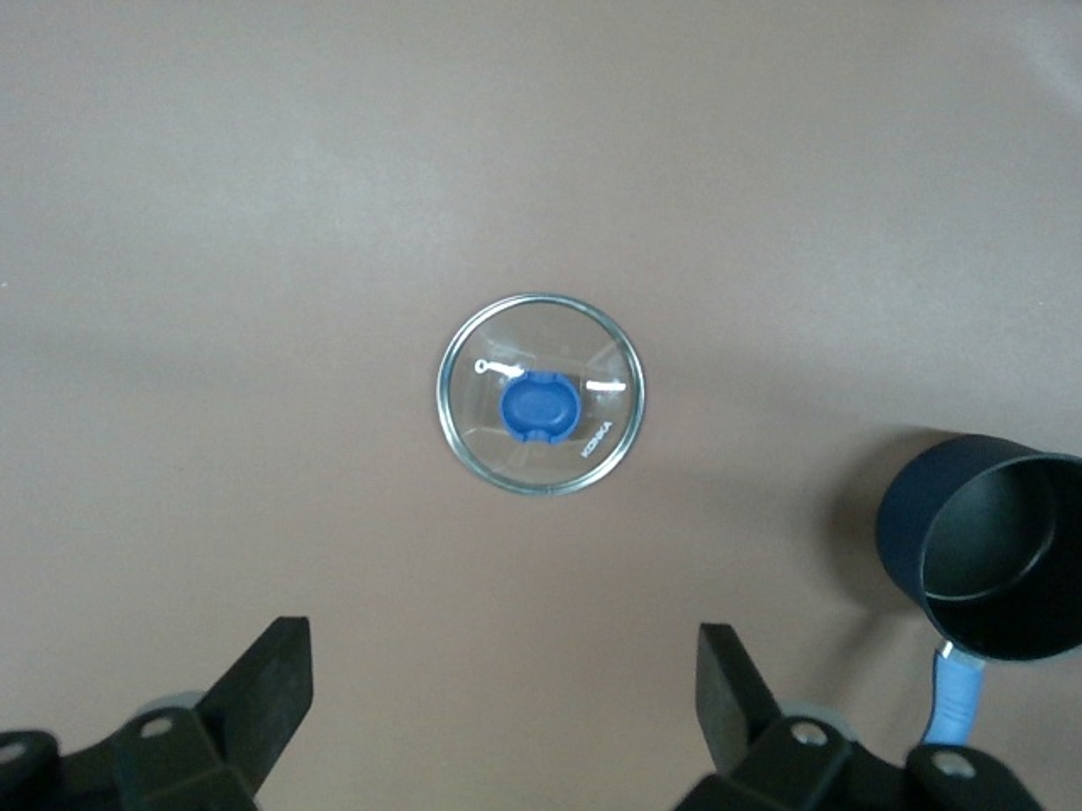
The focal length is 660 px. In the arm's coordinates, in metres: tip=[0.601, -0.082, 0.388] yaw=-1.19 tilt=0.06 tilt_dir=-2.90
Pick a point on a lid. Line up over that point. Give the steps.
Lid: pixel (543, 396)
Where the gripper would land: (537, 427)
Error right in the image ≈ 0.005 m
Error up in the image ≈ 0.024 m
Image right, in the arm's axes = (cos(yaw), sin(yaw)) = (cos(-1.19), sin(-1.19)) = (0.372, -0.928)
Image up, in the arm's axes = (-sin(yaw), cos(yaw)) = (0.928, 0.372)
Move = error right × image right + error up × image up = 0.005 × (0.372, -0.928) + 0.024 × (0.928, 0.372) = (0.024, 0.004) m
New position = tip + move = (0.601, -0.082) + (0.024, 0.004) = (0.625, -0.078) m
Distance to move = √(0.024² + 0.004²) = 0.024 m
Lined up before moving (within 0.02 m)? 0.024 ≥ 0.02, so no
